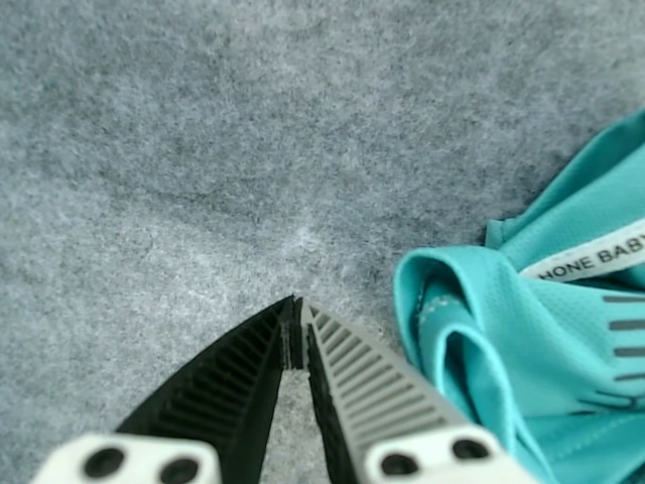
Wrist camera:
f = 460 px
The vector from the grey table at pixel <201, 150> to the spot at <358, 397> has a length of 83 mm.
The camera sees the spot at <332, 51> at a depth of 125 mm.
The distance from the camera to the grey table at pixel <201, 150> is 132 mm.
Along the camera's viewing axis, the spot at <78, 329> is 147 mm out.
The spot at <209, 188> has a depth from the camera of 135 mm.
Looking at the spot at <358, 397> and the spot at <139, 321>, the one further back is the spot at <139, 321>.
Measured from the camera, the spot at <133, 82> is 127 mm away.
